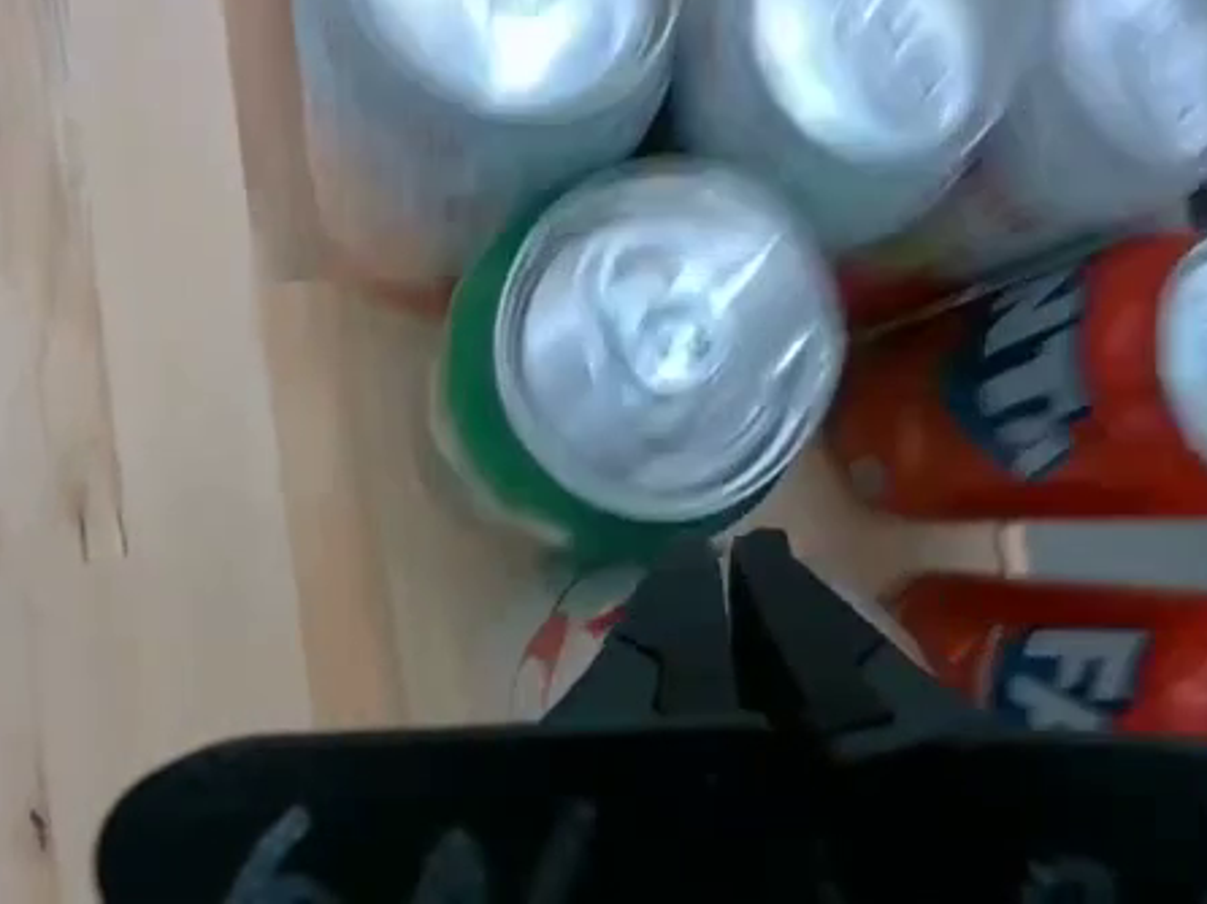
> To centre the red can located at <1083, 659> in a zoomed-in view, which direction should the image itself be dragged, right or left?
left
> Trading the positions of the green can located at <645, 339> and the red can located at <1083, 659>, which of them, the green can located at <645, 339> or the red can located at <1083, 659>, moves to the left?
the red can
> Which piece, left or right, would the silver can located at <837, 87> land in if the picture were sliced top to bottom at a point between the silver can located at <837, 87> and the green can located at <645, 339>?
right
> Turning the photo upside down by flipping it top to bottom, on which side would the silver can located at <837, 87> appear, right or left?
right
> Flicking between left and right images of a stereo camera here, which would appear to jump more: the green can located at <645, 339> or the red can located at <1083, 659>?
the green can
